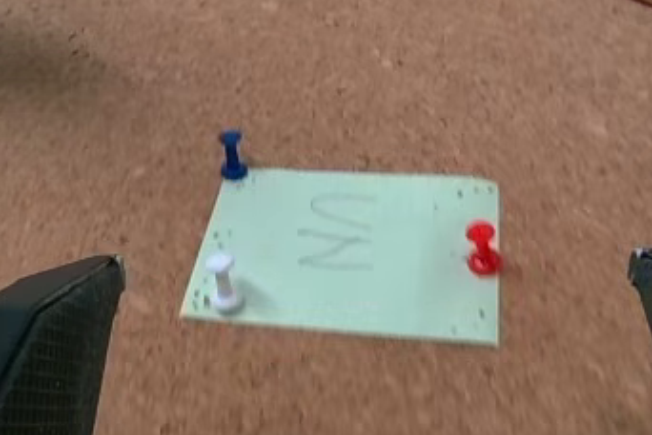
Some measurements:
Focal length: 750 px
<question>Give me the width of the green note at pixel column 347, row 252, please. Reply in plain English.</question>
<answer>The real width of the green note at pixel column 347, row 252 is roughly 6.6 cm.</answer>
<question>Which is at a greater distance from the camera, the blue pushpin at pixel column 233, row 170 or the white pushpin at pixel column 225, row 300? Reply in plain English.</question>
<answer>As for the blue pushpin at pixel column 233, row 170 and the white pushpin at pixel column 225, row 300, the farther away is the blue pushpin.</answer>
<question>Along the viewing direction, how far away is the thin pushpin at pixel column 485, row 262? Reply in plain English.</question>
<answer>The depth at the thin pushpin at pixel column 485, row 262 is 18.2 cm.</answer>
<question>Give the 3D distance separating the green note at pixel column 347, row 252 and the blue pushpin at pixel column 233, row 170. Reply in plain English.</question>
<answer>The distance from the green note at pixel column 347, row 252 to the blue pushpin at pixel column 233, row 170 is 4.2 cm.</answer>
